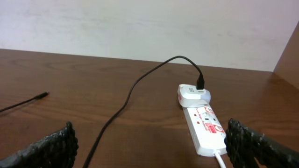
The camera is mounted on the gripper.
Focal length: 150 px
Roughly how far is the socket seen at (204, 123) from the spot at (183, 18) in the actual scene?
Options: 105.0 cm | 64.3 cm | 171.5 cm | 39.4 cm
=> 39.4 cm
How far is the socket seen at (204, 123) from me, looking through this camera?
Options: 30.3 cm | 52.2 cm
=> 30.3 cm
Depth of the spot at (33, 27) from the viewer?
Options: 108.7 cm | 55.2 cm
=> 55.2 cm
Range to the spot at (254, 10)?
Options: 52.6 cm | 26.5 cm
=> 52.6 cm
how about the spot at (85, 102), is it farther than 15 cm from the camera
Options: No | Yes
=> Yes
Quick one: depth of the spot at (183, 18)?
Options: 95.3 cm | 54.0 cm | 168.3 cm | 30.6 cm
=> 54.0 cm
